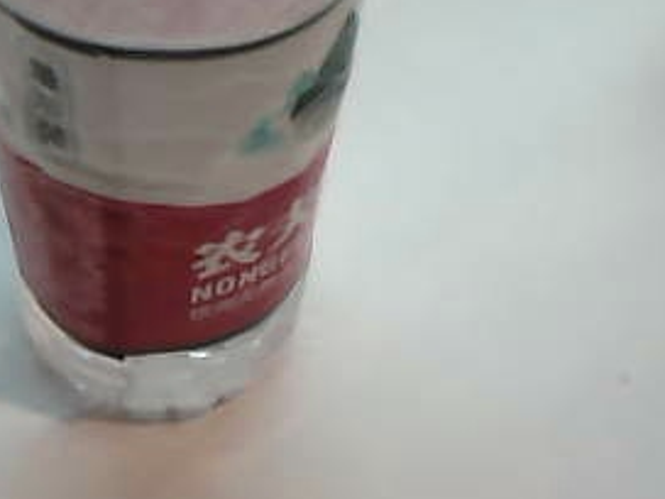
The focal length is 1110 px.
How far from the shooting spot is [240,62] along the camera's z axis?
0.478 feet

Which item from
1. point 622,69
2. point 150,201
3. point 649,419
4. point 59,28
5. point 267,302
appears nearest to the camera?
point 59,28

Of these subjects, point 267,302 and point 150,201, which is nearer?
point 150,201

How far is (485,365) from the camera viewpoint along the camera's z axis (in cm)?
27.0

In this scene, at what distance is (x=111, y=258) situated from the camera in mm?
188

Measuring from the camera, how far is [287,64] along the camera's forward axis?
0.152m

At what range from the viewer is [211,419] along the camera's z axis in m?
0.254

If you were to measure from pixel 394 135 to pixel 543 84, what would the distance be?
0.163 feet

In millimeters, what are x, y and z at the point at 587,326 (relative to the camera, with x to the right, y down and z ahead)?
(63, 19, 279)

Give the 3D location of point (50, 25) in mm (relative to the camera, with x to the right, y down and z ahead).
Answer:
(-36, -29, 140)

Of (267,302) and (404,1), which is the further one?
(404,1)

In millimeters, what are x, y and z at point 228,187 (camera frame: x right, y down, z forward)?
(-16, -10, 172)

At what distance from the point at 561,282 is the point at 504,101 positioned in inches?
2.31

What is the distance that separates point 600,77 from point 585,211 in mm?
49

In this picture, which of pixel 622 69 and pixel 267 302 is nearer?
pixel 267 302

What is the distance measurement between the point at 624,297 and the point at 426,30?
0.097 metres

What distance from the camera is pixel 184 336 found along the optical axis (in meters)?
0.214

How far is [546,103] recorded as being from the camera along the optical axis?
315 millimetres

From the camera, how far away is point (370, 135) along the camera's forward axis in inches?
11.85

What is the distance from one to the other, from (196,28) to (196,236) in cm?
5.2

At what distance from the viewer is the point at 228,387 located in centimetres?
24.8

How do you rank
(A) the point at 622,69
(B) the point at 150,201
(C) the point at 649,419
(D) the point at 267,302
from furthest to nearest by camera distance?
(A) the point at 622,69 → (C) the point at 649,419 → (D) the point at 267,302 → (B) the point at 150,201

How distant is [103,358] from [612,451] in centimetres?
12.0
